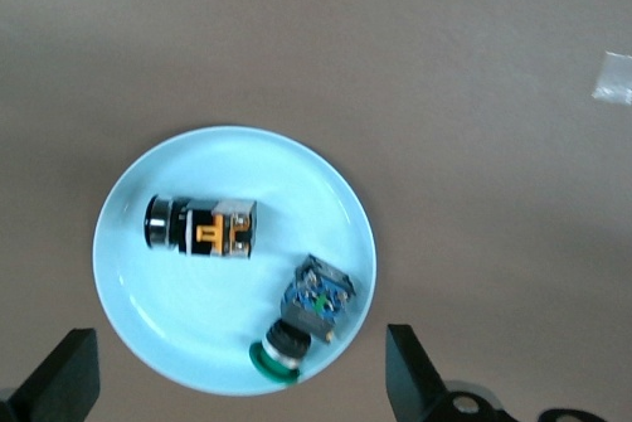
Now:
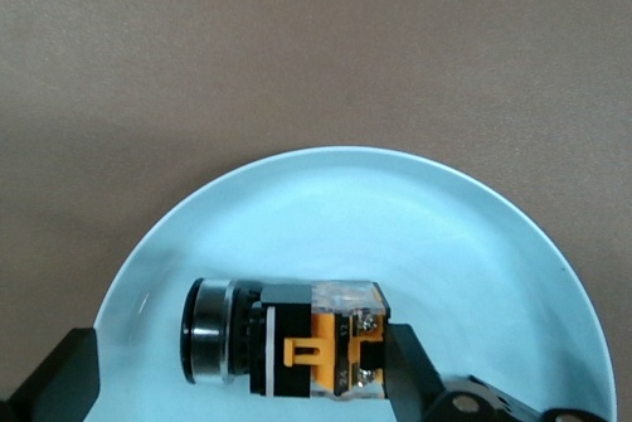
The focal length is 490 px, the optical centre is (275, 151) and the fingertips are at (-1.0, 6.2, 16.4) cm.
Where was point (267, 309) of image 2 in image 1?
[188, 211]
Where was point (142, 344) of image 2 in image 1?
[125, 228]
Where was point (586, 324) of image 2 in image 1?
[365, 227]
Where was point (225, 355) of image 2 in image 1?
[167, 234]
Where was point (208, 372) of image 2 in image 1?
[159, 242]
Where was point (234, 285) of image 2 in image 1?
[174, 199]
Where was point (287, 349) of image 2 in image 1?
[198, 232]
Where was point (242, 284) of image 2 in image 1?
[178, 198]
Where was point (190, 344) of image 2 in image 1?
[149, 228]
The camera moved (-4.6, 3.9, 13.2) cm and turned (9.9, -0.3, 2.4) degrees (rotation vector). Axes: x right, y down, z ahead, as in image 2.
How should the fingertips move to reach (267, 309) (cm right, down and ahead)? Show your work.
In image 1: (188, 211)
Lens distortion: small
Without the rotation = (188, 211) rotated by (-9.9, 0.3, -2.4) degrees = (192, 303)
Parallax in x = 192 − 267 = -75 px
Pixels from centre = 192 − 275 = -83 px
Depth = (focal length × move right − pixels from centre × move ahead) ÷ parallax = (490 × (-4.6) − (-83) × 13.2) ÷ (-75) = (-2254 − (-1095.6)) ÷ (-75) = -1158.4 ÷ (-75) = 15.4 cm
Right of the camera = (x − centre x) × depth ÷ focal length = (267 − 275) × 15.4 ÷ 490 = -0.3 cm
Down from the camera = (y − centre y) × depth ÷ focal length = (309 − 151) × 15.4 ÷ 490 = 5.0 cm
From the fingertips = (right, down, depth) − fingertips = (-0.3, 5.0, 15.4) − (-1.0, 6.2, 16.4) = (0.7, -1.2, -1.0) cm
Would closing now pinch that exact spot? maybe
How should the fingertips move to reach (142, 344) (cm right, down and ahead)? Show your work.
In image 1: (125, 228)
Lens distortion: small
Without the rotation = (125, 228) rotated by (-9.9, 0.3, -2.4) degrees = (126, 324)
Parallax in y = 324 − 344 = -20 px
Pixels from centre = 324 − 151 = 173 px
Depth = (focal length × move down − pixels from centre × move ahead) ÷ parallax = (490 × 3.9 − 173 × 13.2) ÷ (-20) = (1911 − 2283.6) ÷ (-20) = -372.6 ÷ (-20) = 18.6 cm
Right of the camera = (x − centre x) × depth ÷ focal length = (142 − 275) × 18.6 ÷ 490 = -5.0 cm
Down from the camera = (y − centre y) × depth ÷ focal length = (344 − 151) × 18.6 ÷ 490 = 7.3 cm
From the fingertips = (right, down, depth) − fingertips = (-5.0, 7.3, 18.6) − (-1.0, 6.2, 16.4) = (-4.0, 1.1, 2.2) cm
Would closing now pinch that exact spot? no
